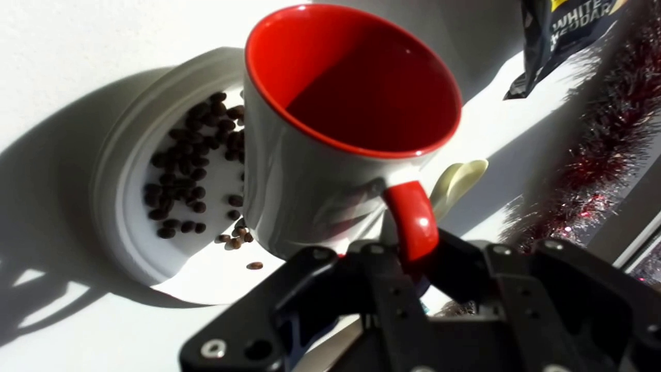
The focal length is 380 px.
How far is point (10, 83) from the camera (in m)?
0.184
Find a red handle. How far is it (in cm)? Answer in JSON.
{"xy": [413, 220], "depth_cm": 12.9}
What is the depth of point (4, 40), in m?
0.172
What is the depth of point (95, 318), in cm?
30.3
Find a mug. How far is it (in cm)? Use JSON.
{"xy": [341, 118], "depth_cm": 18.6}
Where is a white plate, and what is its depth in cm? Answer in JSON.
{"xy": [109, 191], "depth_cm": 22.6}
